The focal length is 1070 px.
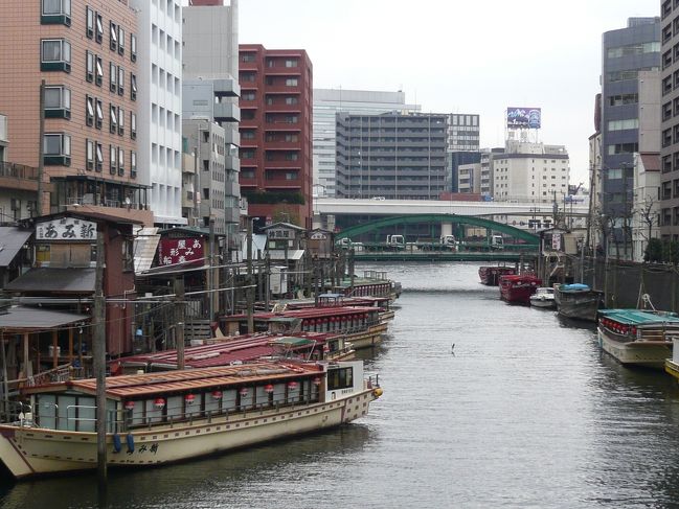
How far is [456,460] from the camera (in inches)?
1402

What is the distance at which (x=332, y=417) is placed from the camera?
39.5 m

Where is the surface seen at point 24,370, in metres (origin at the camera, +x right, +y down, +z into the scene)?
(-10.89, 4.02, 37.04)

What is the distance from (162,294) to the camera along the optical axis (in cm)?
5725

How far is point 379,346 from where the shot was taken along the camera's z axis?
71.1 meters

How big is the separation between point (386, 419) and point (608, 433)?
8552 mm

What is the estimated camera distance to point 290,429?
3744cm

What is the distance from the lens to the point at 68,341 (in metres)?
41.4

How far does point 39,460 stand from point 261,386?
8108 mm

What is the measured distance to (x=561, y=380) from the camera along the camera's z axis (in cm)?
5484

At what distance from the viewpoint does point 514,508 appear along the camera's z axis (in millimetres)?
30060

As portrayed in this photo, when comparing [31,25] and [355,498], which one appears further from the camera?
[31,25]

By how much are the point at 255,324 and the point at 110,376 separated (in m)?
22.0

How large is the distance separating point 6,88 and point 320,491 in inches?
1598

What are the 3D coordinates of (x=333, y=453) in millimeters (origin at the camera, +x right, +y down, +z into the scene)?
(-213, 6751, 36375)

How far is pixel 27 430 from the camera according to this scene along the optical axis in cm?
3085

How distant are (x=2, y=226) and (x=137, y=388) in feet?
59.1

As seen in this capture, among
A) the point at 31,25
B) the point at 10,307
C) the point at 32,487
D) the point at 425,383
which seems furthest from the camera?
the point at 31,25

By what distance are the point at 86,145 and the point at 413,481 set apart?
39678mm

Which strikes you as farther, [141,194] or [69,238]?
[141,194]

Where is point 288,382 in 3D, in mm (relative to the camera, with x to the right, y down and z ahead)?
(-1792, 4461, 37438)

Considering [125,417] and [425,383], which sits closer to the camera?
[125,417]

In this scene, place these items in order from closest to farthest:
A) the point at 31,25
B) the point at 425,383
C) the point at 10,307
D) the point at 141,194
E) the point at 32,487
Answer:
the point at 32,487 → the point at 10,307 → the point at 425,383 → the point at 31,25 → the point at 141,194
